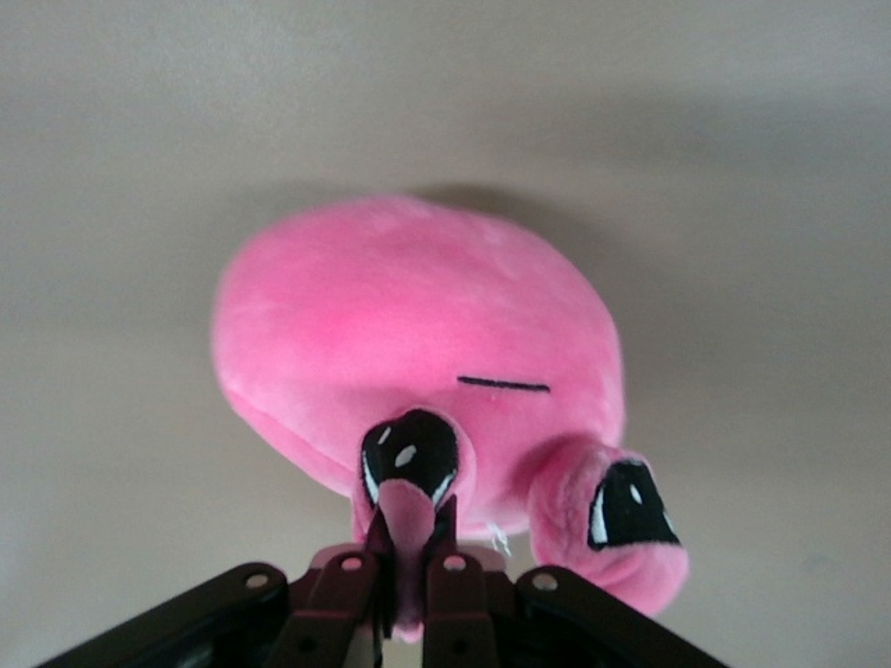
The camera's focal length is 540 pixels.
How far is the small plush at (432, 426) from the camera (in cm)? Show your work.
Actual size ~ 12.8 cm
Opposite edges: (302, 468), (621, 368)
Apparent size = sqrt((621 - 302)**2 + (468 - 368)**2) = 334 px
Depth = focal length * actual size / apparent size = 540 * 12.8 / 334 = 20.7 cm
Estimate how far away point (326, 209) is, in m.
0.314
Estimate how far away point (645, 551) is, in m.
0.152
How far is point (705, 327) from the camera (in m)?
0.351
